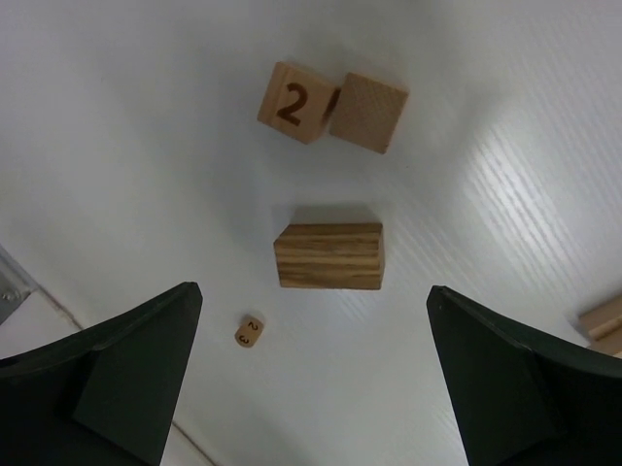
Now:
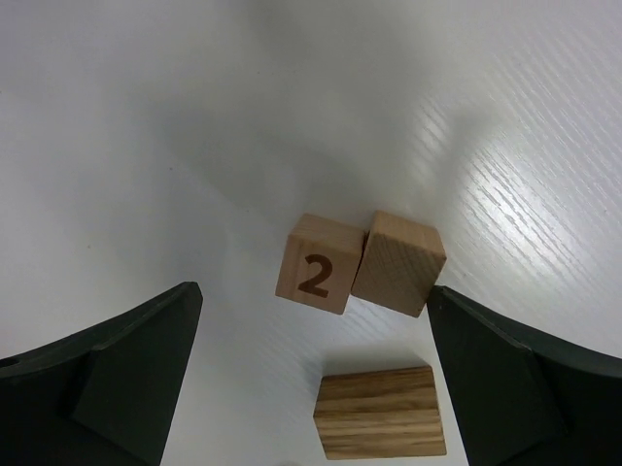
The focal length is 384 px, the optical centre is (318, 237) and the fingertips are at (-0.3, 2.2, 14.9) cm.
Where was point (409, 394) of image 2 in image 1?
[357, 234]
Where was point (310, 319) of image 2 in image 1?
[284, 159]
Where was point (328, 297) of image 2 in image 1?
[299, 126]
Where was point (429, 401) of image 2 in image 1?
[372, 238]
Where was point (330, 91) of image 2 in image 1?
out of view
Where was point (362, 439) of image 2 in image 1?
[312, 268]
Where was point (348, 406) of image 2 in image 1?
[305, 239]
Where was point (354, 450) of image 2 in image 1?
[304, 279]
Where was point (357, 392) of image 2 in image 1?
[314, 232]
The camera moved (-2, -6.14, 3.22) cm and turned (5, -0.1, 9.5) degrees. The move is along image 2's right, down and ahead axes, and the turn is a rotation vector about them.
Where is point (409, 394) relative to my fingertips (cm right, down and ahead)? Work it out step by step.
In image 1: (357, 234)
Lens distortion: small
Without the rotation = (357, 234) rotated by (-5, 0.1, -9.5) degrees = (360, 261)
Disparity in y = 261 - 394 = -133 px
Pixels from centre = 261 - 237 = 24 px
Depth = (focal length * move down - pixels from centre * move ahead) / disparity = (384 * (-6.14) - 24 * 3.22) / (-133) = (-2357.76 - 77.28) / (-133) = -2435.04 / (-133) = 18.3 cm
Right of the camera = (x - centre x) * depth / focal length = (409 - 318) * 18.3 / 384 = 4.3 cm
Down from the camera = (y - centre y) * depth / focal length = (394 - 237) * 18.3 / 384 = 7.5 cm
From the fingertips = (right, down, depth) - fingertips = (4.3, 7.5, 18.3) - (-0.3, 2.2, 14.9) = (4.6, 5.3, 3.4) cm
Would closing now pinch that exact spot? no
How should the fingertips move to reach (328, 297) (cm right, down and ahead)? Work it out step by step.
In image 1: (299, 126)
Lens distortion: small
Without the rotation = (299, 126) rotated by (-5, 0.1, -9.5) degrees = (285, 166)
Disparity in y = 166 - 297 = -131 px
Pixels from centre = 166 - 237 = -71 px
Depth = (focal length * move down - pixels from centre * move ahead) / disparity = (384 * (-6.14) - (-71) * 3.22) / (-131) = (-2357.76 - (-228.62)) / (-131) = -2129.14 / (-131) = 16.3 cm
Right of the camera = (x - centre x) * depth / focal length = (328 - 318) * 16.3 / 384 = 0.4 cm
Down from the camera = (y - centre y) * depth / focal length = (297 - 237) * 16.3 / 384 = 2.5 cm
From the fingertips = (right, down, depth) - fingertips = (0.4, 2.5, 16.3) - (-0.3, 2.2, 14.9) = (0.7, 0.3, 1.4) cm
Would closing now pinch that exact spot? maybe
